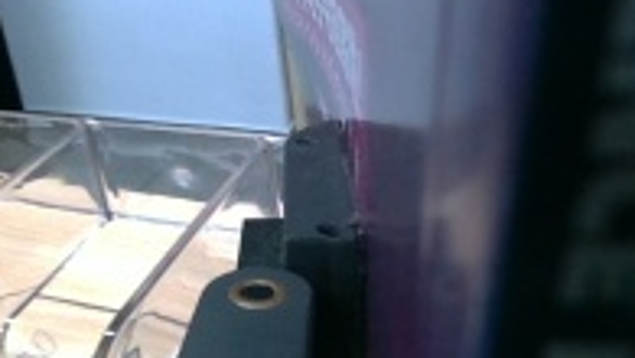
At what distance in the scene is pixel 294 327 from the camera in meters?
0.073

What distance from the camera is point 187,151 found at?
0.287m

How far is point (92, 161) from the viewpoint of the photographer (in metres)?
0.296

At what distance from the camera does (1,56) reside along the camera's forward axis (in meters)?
1.692

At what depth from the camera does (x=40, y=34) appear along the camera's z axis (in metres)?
1.807

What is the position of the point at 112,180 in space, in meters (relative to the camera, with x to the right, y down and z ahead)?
(-0.087, 0.000, 0.299)

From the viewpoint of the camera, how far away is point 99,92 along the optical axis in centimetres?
186.4

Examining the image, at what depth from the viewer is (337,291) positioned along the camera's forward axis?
0.290 feet

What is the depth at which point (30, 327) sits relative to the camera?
1.268 ft

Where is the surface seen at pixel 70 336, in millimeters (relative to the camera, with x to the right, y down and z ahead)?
(-132, 84, 381)

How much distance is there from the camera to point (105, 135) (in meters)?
0.290
